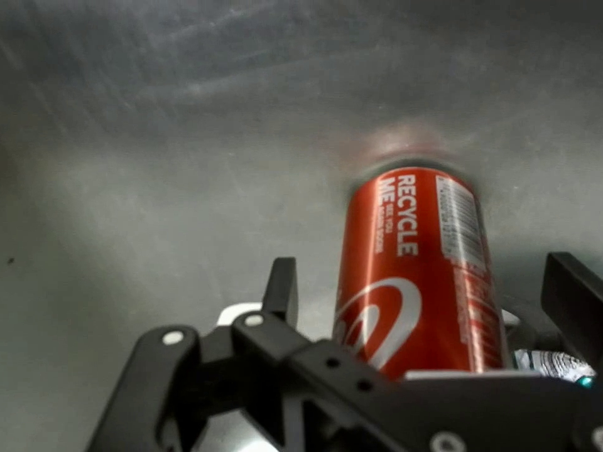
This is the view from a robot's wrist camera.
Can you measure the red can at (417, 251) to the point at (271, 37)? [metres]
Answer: I'd say 0.085 metres.
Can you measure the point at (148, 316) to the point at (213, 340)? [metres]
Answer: I'd say 0.146 metres.
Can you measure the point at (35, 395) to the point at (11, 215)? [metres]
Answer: I'd say 0.070 metres.
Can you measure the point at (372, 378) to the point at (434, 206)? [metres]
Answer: I'd say 0.089 metres.
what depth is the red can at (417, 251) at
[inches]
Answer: That's 5.7 inches.
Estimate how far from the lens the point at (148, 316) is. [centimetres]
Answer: Around 24.7 centimetres.
